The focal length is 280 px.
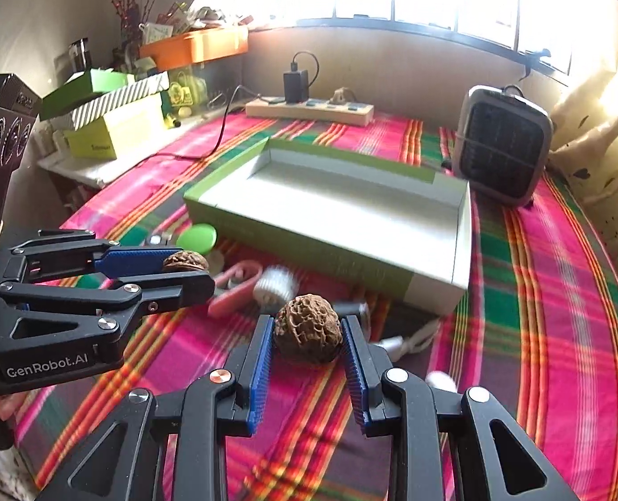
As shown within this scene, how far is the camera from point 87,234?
12.9cm

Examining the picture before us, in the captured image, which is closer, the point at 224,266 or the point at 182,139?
the point at 224,266

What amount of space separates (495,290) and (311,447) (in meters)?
0.184

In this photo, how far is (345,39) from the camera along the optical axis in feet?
1.603

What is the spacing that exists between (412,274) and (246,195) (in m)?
0.194

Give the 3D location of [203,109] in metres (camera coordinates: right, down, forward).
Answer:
(-0.254, -0.345, 0.571)

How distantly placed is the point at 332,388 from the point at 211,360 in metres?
0.077

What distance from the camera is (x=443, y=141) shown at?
42.4cm

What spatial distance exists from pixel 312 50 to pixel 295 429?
70.6 centimetres

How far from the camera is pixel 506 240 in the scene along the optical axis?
234 millimetres

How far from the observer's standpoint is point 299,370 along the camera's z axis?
154 mm

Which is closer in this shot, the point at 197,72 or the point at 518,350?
the point at 518,350

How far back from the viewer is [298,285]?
183 millimetres

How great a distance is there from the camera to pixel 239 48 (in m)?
0.523

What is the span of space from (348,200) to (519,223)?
21.0cm

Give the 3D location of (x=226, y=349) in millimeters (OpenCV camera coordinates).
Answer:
(-53, 64, 164)

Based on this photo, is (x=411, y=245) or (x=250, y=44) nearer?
(x=411, y=245)

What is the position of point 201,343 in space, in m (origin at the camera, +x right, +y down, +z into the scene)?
(-0.072, 0.062, 0.166)

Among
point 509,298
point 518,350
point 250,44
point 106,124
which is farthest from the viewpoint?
point 250,44

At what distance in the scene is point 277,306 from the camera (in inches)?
6.85

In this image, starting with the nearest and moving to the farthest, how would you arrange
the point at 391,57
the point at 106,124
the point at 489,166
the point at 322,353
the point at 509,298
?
the point at 322,353, the point at 509,298, the point at 489,166, the point at 106,124, the point at 391,57

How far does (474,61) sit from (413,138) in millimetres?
259

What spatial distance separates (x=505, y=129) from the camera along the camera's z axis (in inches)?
8.90
